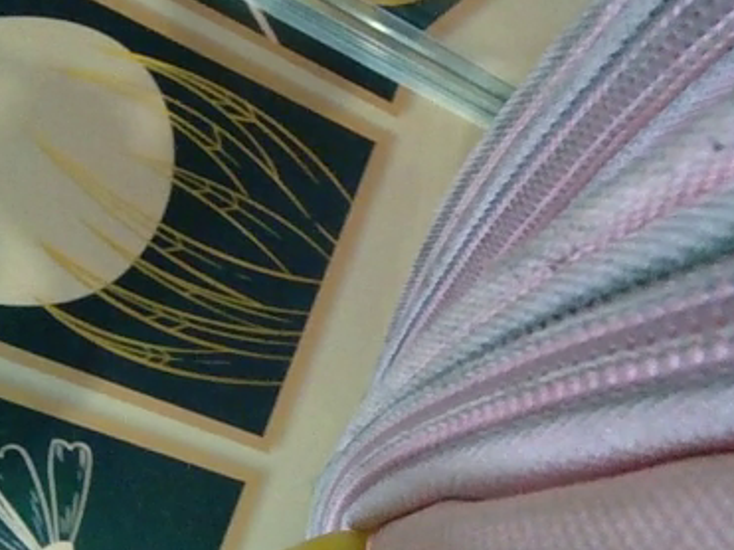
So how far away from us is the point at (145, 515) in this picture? 675mm
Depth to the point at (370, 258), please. 768mm
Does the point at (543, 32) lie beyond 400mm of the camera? Yes
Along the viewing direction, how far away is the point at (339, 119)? 768mm
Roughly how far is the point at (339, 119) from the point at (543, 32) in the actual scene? 207mm
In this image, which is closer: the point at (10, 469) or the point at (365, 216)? The point at (10, 469)
